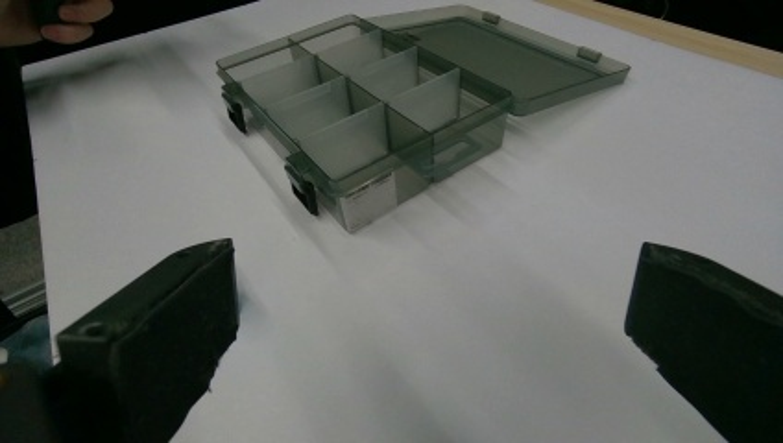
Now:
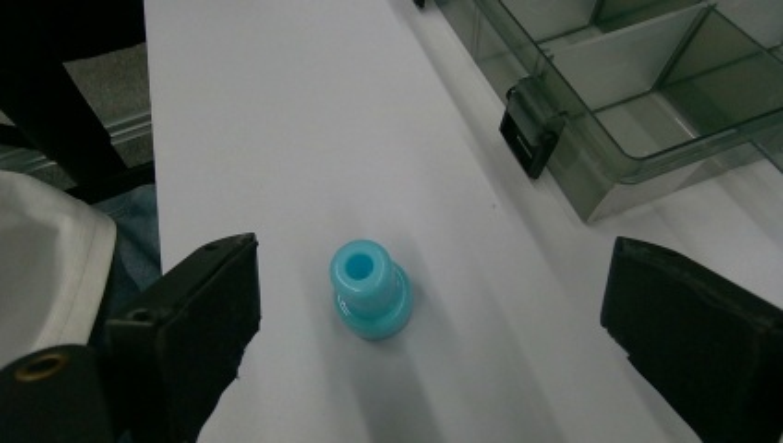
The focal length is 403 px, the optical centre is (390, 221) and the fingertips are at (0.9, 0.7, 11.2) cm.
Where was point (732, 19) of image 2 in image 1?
[398, 109]
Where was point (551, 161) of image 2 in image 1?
[319, 200]
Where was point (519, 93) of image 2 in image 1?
[288, 165]
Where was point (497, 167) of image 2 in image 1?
[295, 214]
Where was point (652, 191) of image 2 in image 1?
[377, 203]
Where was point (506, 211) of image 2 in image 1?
[303, 239]
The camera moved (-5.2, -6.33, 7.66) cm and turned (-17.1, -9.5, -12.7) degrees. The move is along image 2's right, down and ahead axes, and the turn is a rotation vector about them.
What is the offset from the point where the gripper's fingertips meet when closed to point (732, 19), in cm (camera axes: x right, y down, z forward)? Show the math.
Match in image 1: (398, 109)
Lens distortion: small
Corrected for the turn = (398, 109) rotated by (17.1, 9.5, 12.7) degrees = (516, -27)
Disparity in x = 516 - 732 = -216 px
Pixels from centre = 516 - 390 = 126 px
Depth = (focal length · move right - pixels from centre · move ahead) / disparity = (403 · (-5.2) - 126 · 7.66) / (-216) = (-2095.6 - 965.16) / (-216) = -3060.76 / (-216) = 14.2 cm
Right of the camera = (x - centre x) · depth / focal length = (732 - 390) · 14.2 / 403 = 12.1 cm
Down from the camera = (y - centre y) · depth / focal length = (19 - 221) · 14.2 / 403 = -7.1 cm
Offset = (right, down, depth) - fingertips = (12.1, -7.1, 14.2) - (0.9, 0.7, 11.2) = (11.2, -7.8, 3.0) cm
Between the fingers? no
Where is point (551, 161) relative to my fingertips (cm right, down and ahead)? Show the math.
Match in image 1: (319, 200)
Lens distortion: small
Corrected for the turn = (319, 200) rotated by (17.1, 9.5, 12.7) degrees = (405, 67)
Disparity in x = 405 - 551 = -146 px
Pixels from centre = 405 - 390 = 15 px
Depth = (focal length · move right - pixels from centre · move ahead) / disparity = (403 · (-5.2) - 15 · 7.66) / (-146) = (-2095.6 - 114.9) / (-146) = -2210.5 / (-146) = 15.1 cm
Right of the camera = (x - centre x) · depth / focal length = (551 - 390) · 15.1 / 403 = 6.0 cm
Down from the camera = (y - centre y) · depth / focal length = (161 - 221) · 15.1 / 403 = -2.2 cm
Offset = (right, down, depth) - fingertips = (6.0, -2.2, 15.1) - (0.9, 0.7, 11.2) = (5.1, -2.9, 3.9) cm
Between the fingers? no
